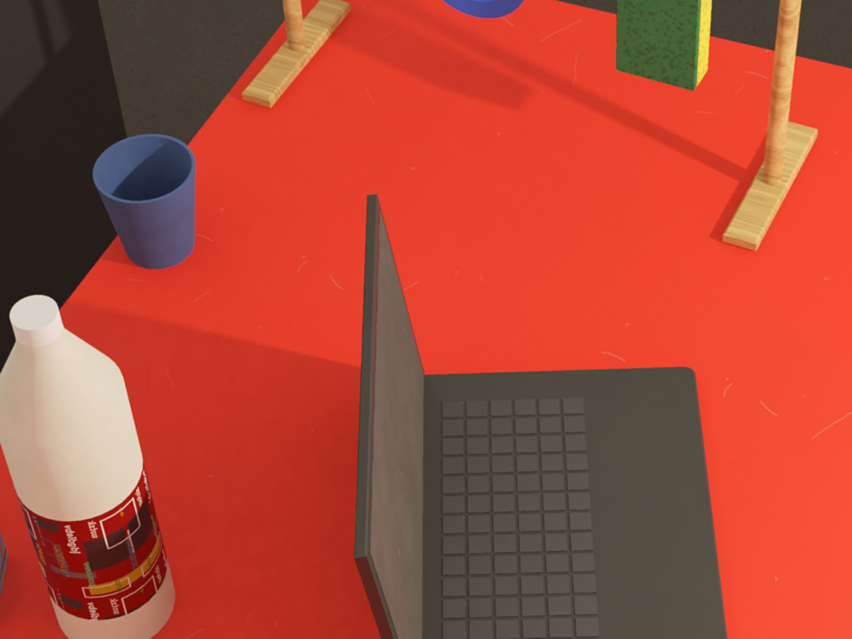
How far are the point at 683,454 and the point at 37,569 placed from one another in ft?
1.635

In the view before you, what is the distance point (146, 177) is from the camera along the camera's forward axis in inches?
67.07

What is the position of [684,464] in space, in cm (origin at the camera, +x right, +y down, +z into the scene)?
(19.7, 11.1, 150.3)

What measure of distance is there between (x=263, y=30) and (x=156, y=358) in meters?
1.511

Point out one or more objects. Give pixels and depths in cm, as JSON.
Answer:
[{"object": "cup", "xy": [148, 177], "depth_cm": 170.4}]

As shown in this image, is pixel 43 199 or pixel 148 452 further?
pixel 43 199

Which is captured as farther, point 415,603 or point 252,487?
point 252,487

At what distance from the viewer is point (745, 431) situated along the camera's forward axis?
1.538 meters

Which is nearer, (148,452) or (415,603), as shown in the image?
(415,603)

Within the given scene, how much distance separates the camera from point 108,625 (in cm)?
140.2

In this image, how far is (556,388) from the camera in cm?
156.3

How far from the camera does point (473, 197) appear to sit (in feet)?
5.703

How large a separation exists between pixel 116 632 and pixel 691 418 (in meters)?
0.471

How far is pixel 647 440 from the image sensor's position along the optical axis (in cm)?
152.2

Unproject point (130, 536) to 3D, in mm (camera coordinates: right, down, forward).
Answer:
(-203, 149, 1350)

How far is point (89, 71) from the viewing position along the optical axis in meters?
2.250

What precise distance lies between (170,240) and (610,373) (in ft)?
1.288

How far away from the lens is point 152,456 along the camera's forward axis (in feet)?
5.089
